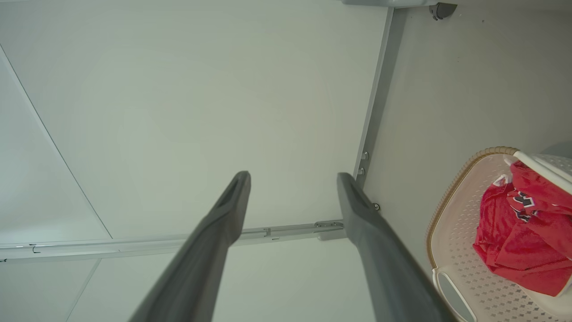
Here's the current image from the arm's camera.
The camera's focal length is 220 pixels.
[request] how far away is the clothing at x=518, y=242 from the surface at x=383, y=256
(in centimetres) Reply in plain English.
[reply] The 3D distance between the surface at x=383, y=256 and the clothing at x=518, y=242 comes to 44.9 cm.
[request] For this image, is the surface at x=467, y=95 less than 30 cm away from the camera? (Y/N)
[reply] N.
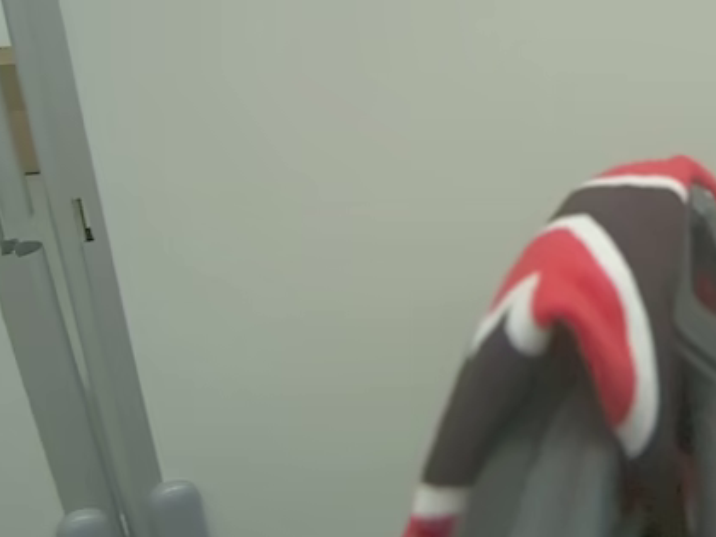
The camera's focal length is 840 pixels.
[request] how far away is the surface at x=75, y=82 from the surface at x=645, y=116
(in centimetres) Reply in plain English.
[reply] The 3D distance between the surface at x=645, y=116 and the surface at x=75, y=82 comes to 50.1 cm.
[request] For this image, is the surface at x=94, y=411 less than 60 cm away from the camera? (Y/N)
[reply] N.
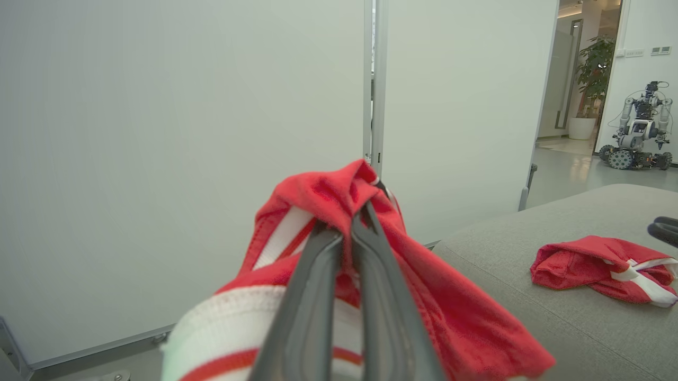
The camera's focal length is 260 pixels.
[request] how far away is the red jersey at x=424, y=296 from the potted plant at x=595, y=69
(in centimetres) Reply in plain English.
[reply] The 3D distance between the potted plant at x=595, y=69 and the red jersey at x=424, y=296 comes to 538.0 cm.
[request] For this image, is the light-grey seat at x=508, y=249 less than 40 cm away from the camera? (Y/N)
[reply] N.
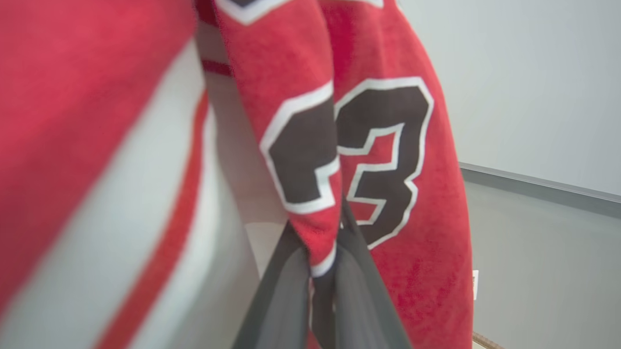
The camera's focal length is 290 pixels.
[request] how far away is the surface at x=557, y=18 from the surface at x=523, y=137
(in centimetres) Reply in plain English.
[reply] The 3D distance between the surface at x=523, y=137 and the surface at x=557, y=18 comes to 26.1 cm.
[request] For this image, is the surface at x=477, y=77 less than 100 cm away from the camera? (Y/N)
[reply] Y.
